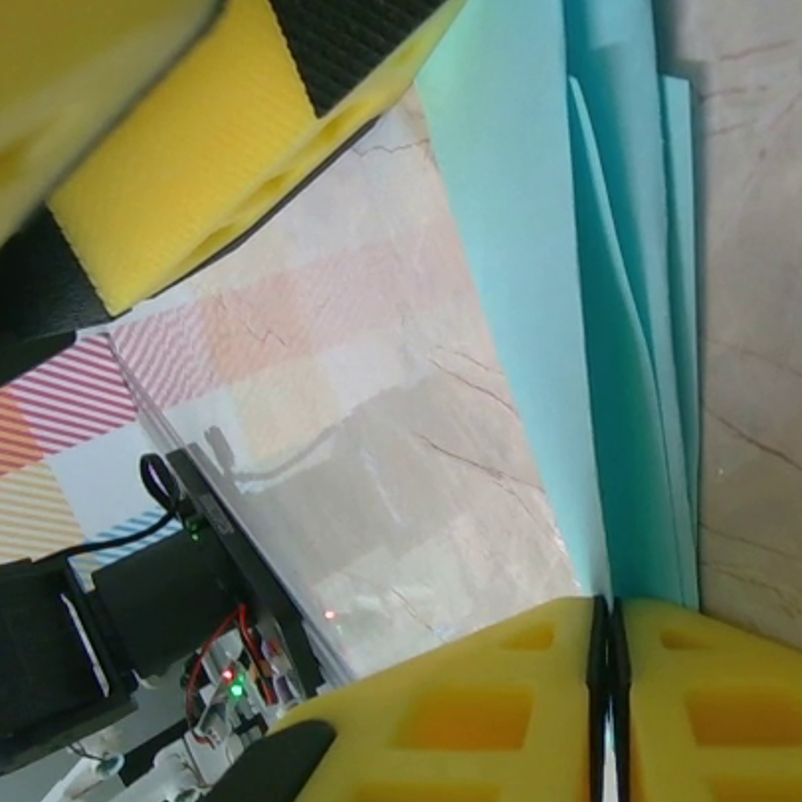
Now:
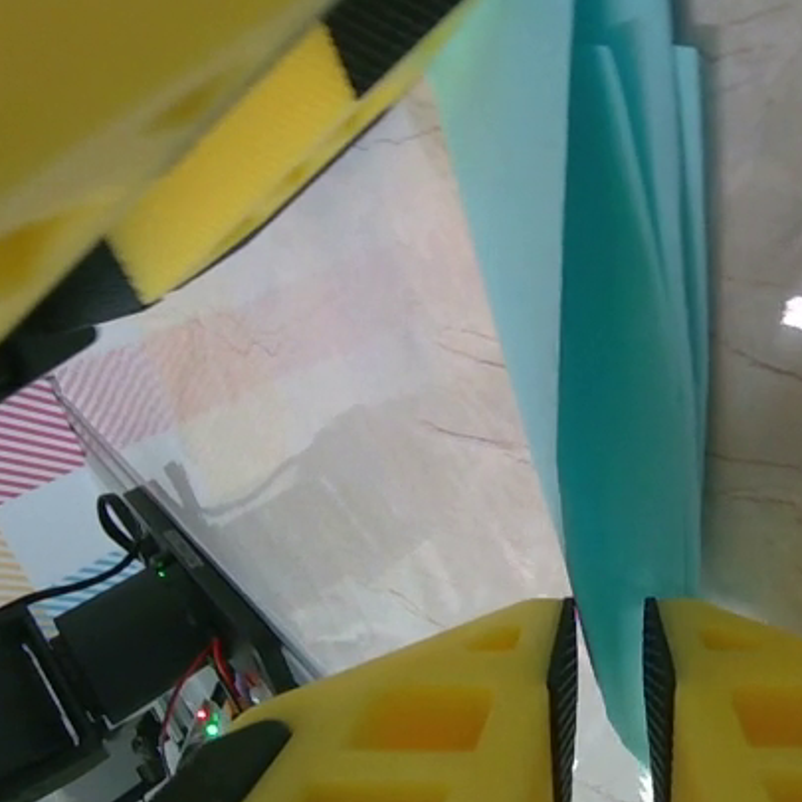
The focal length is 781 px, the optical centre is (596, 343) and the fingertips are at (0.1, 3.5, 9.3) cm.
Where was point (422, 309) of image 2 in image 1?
[416, 324]
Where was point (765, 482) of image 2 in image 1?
[749, 562]
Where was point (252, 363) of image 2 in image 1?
[268, 348]
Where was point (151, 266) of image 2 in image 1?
[118, 276]
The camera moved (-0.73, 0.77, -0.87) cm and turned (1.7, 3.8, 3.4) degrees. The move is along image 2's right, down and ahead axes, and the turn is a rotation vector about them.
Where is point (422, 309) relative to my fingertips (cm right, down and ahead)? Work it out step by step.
In image 1: (416, 324)
Lens distortion: small
With the camera's turn undone = (416, 324) rotated by (-1.7, -3.8, -3.4) degrees = (360, 359)
Parallax in x = 360 − 422 = -62 px
Pixels from centre = 360 − 596 = -236 px
Depth = (focal length × move right − pixels from centre × move ahead) / parallax = (781 × (-0.73) − (-236) × (-0.87)) / (-62) = (-570.13 − 205.32) / (-62) = -775.45 / (-62) = 12.5 cm
Right of the camera = (x − centre x) × depth / focal length = (422 − 596) × 12.5 / 781 = -2.8 cm
Down from the camera = (y − centre y) × depth / focal length = (309 − 343) × 12.5 / 781 = -0.5 cm
From the fingertips = (right, down, depth) − fingertips = (-2.8, -0.5, 12.5) − (0.1, 3.5, 9.3) = (-2.9, -4.0, 3.2) cm
Between the fingers? no
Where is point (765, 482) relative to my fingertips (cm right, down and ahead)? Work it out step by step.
In image 1: (749, 562)
Lens distortion: small
With the camera's turn undone = (749, 562) rotated by (-1.7, -3.8, -3.4) degrees = (710, 577)
Parallax in y = 577 − 482 = 95 px
Pixels from centre = 577 − 343 = 234 px
Depth = (focal length × move down − pixels from centre × move ahead) / parallax = (781 × 0.77 − 234 × (-0.87)) / 95 = (601.37 − (-203.58)) / 95 = 804.95 / 95 = 8.5 cm
Right of the camera = (x − centre x) × depth / focal length = (765 − 596) × 8.5 / 781 = 1.8 cm
Down from the camera = (y − centre y) × depth / focal length = (482 − 343) × 8.5 / 781 = 1.5 cm
From the fingertips = (right, down, depth) − fingertips = (1.8, 1.5, 8.5) − (0.1, 3.5, 9.3) = (1.7, -2.0, -0.8) cm
Between the fingers? no
